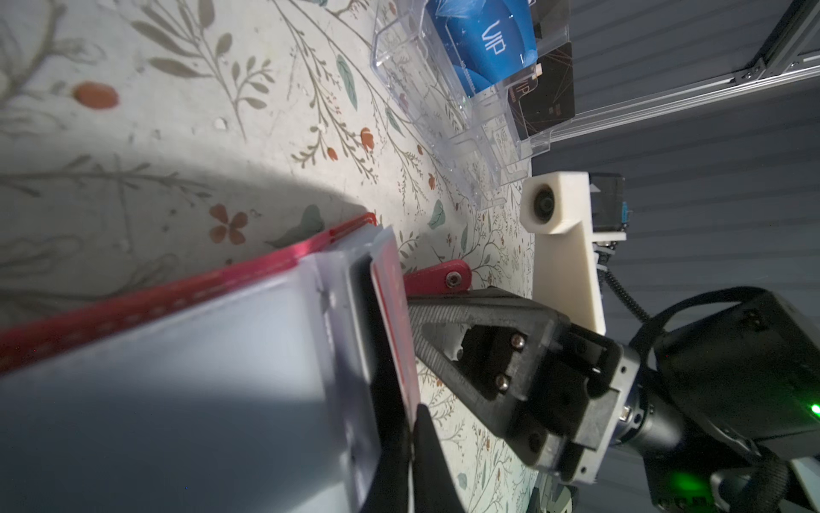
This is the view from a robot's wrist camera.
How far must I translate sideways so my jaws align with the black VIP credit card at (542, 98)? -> It's 11.9 cm to the right.
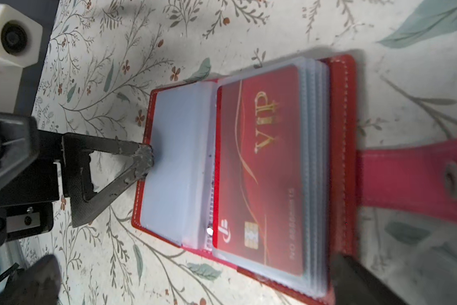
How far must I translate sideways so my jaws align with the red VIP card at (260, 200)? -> It's 2.8 cm to the right.
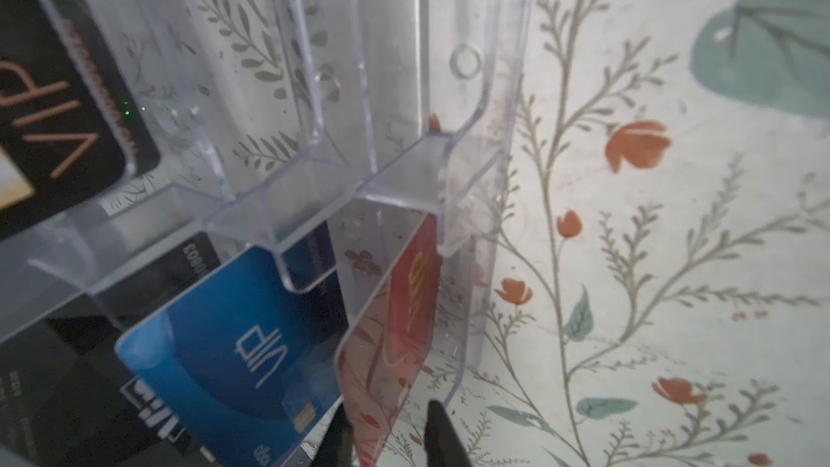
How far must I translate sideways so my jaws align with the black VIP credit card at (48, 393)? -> It's 7.0 cm to the left.
